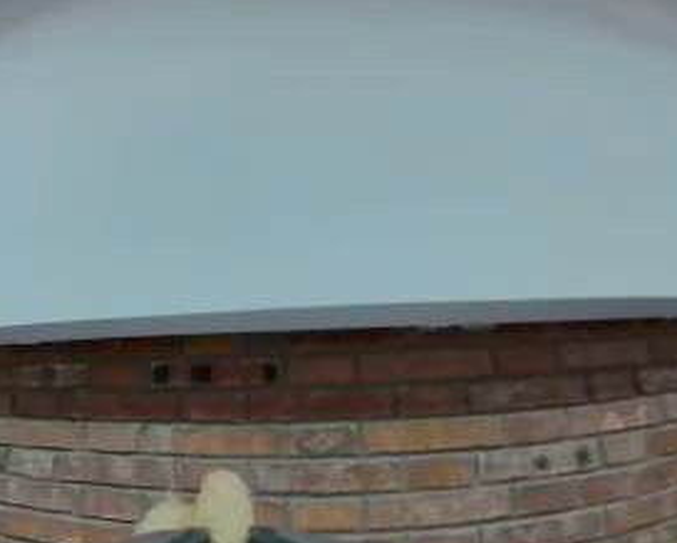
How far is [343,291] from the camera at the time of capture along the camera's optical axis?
52.8cm

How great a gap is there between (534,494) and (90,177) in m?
0.964

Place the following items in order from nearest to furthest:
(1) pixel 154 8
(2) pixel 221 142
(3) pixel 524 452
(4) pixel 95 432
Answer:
(4) pixel 95 432 < (3) pixel 524 452 < (2) pixel 221 142 < (1) pixel 154 8

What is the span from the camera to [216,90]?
29.13 inches

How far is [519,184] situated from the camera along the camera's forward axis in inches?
25.87

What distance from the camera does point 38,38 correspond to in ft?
2.988

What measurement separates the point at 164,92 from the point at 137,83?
9.7 cm

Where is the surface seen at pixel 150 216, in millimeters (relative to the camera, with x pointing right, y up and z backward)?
(-306, 100, -573)

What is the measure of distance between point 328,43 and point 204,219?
552 mm

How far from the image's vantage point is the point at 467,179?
2.133ft

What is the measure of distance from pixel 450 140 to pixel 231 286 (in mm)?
472

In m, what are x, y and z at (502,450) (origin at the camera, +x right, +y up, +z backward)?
(0.278, -0.275, -0.570)

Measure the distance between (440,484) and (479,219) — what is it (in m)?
0.414

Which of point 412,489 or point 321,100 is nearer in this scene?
point 412,489

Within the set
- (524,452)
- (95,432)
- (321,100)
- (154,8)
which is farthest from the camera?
(154,8)

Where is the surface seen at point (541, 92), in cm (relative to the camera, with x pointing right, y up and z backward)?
(45.5, 39.5, -80.6)

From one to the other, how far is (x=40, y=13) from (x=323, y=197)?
53.92 inches

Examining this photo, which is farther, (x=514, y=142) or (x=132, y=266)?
(x=514, y=142)

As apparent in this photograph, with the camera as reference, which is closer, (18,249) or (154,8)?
(18,249)

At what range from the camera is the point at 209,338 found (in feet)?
2.022

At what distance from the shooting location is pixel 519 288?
0.554m

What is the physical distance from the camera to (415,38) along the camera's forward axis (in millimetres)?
870

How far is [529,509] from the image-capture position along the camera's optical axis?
1.724ft
